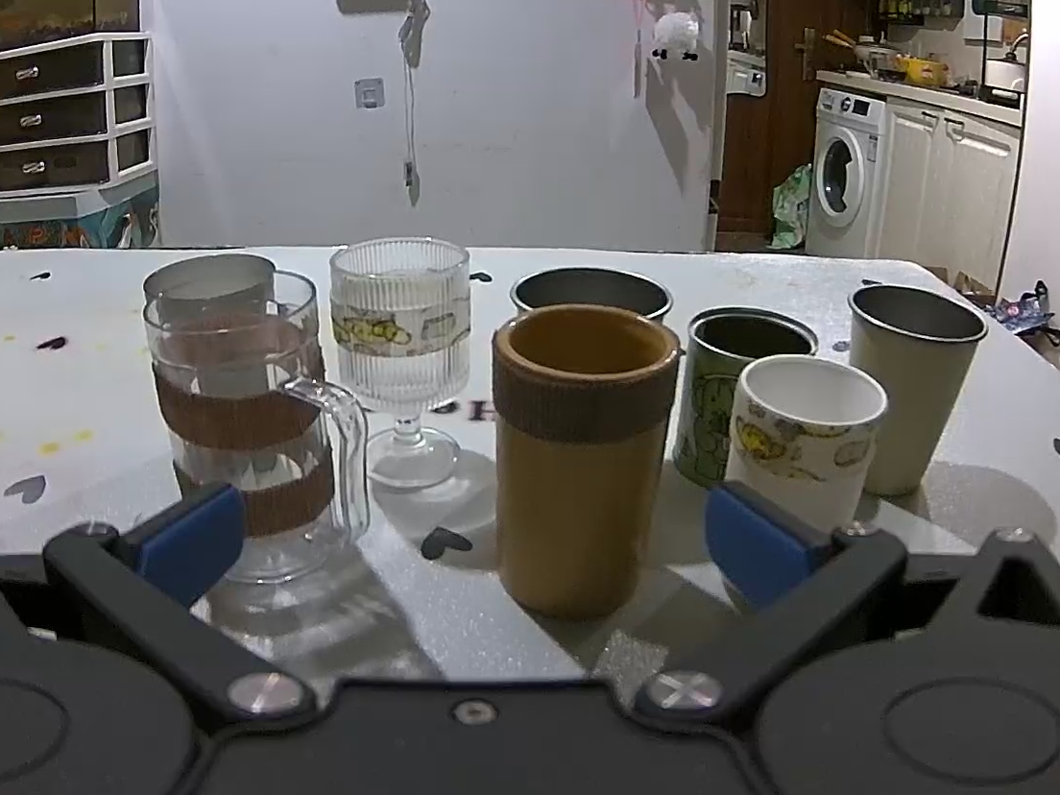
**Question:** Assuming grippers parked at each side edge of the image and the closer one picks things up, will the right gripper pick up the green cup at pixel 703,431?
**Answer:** yes

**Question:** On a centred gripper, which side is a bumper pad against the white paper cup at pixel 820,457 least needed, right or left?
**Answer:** left

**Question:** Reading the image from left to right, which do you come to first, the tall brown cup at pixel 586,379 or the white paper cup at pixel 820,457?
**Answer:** the tall brown cup

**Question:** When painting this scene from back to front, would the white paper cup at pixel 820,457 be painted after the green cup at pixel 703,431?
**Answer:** yes

